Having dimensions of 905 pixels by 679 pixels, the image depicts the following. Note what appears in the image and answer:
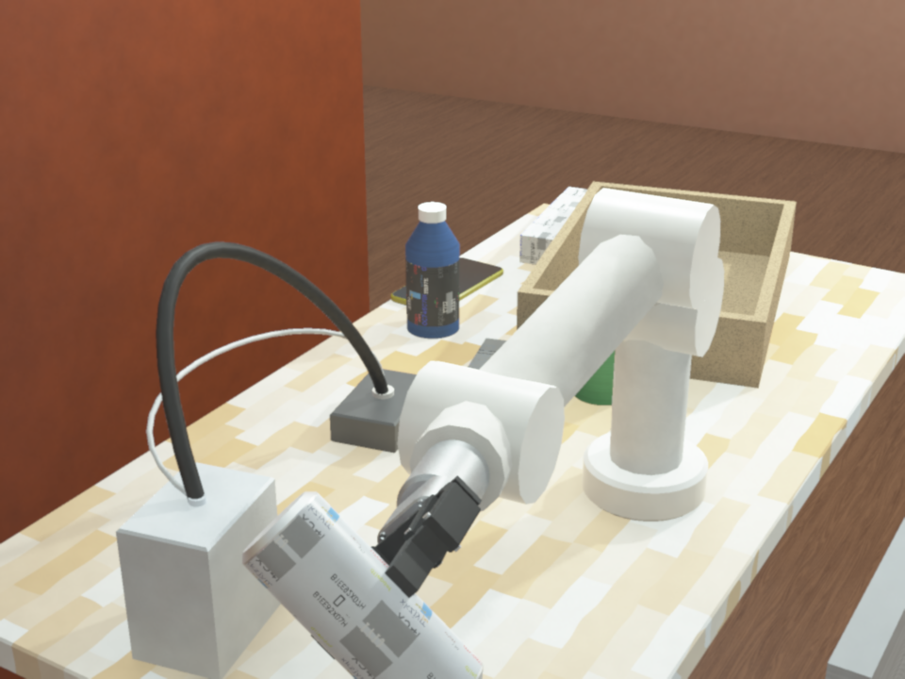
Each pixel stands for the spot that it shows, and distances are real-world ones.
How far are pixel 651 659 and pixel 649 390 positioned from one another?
235mm

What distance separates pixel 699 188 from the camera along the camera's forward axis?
4362 mm

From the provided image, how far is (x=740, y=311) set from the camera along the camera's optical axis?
1529 millimetres

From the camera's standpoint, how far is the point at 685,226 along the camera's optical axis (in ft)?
3.304

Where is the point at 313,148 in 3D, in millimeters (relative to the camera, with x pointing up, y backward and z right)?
(276, -1903, -201)

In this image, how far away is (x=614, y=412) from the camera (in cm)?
114.2

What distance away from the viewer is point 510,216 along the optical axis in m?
4.121

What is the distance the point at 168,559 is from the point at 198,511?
0.043m

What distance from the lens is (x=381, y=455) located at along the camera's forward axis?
1241 millimetres

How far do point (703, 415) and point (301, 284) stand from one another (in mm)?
439

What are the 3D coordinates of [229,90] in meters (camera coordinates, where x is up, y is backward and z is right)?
(0.325, -1.716, -0.290)

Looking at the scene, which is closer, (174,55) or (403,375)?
(403,375)

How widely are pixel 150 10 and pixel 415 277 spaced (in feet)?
1.530

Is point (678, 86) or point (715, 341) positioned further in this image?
point (678, 86)

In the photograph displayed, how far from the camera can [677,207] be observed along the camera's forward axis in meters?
1.022

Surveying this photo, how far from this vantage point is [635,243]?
1013 millimetres

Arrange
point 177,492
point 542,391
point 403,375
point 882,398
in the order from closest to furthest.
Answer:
1. point 542,391
2. point 177,492
3. point 403,375
4. point 882,398

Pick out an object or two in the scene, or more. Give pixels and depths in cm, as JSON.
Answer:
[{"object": "bottle", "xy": [432, 275], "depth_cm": 143.7}]
